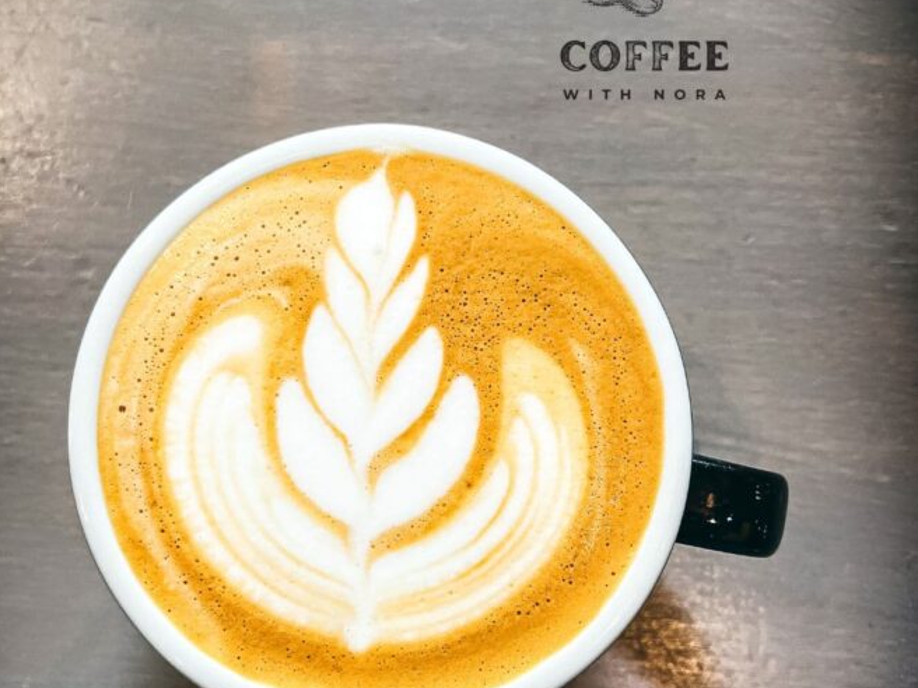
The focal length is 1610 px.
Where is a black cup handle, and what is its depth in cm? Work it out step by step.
Position in the image: (733, 508)
Endpoints: (689, 495), (784, 523)
Size in the image = √((784 - 689)² + (523 - 495)²) = 99 px
Physical size ≈ 1.7 cm
Distance = focal length · physical size / size in the image = 1610 · 1.7 / 99 = 27.6 cm
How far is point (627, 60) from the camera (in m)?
0.33
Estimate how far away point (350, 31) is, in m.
0.33
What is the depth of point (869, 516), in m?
0.33
